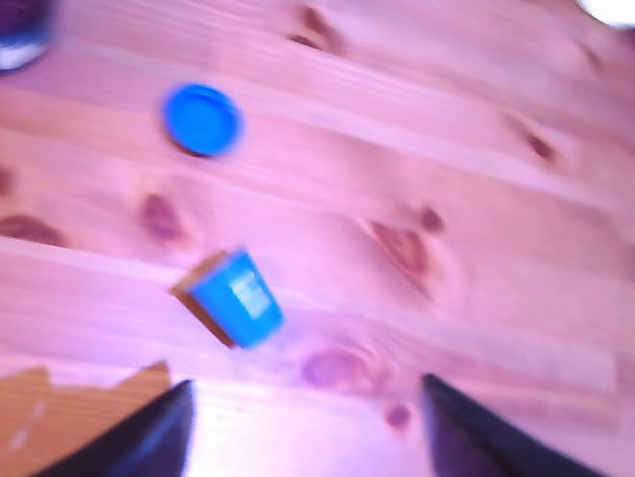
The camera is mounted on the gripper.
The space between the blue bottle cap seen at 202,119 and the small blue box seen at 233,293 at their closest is 0.06 m.
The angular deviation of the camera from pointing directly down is 31 deg.
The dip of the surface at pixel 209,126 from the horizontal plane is 2 deg.
